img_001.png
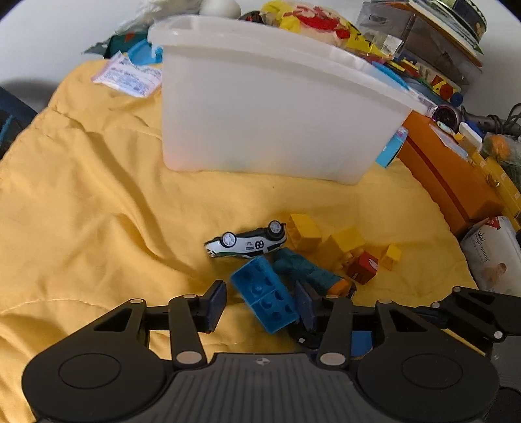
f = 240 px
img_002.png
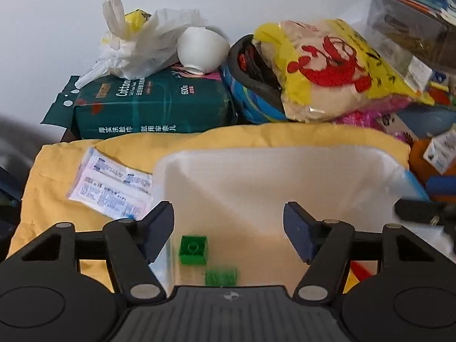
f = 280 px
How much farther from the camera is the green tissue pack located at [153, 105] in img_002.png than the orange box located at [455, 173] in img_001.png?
150 millimeters
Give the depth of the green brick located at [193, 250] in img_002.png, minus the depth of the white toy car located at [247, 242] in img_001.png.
145 millimeters
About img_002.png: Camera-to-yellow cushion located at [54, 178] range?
350 millimeters
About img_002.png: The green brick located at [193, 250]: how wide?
33 millimeters
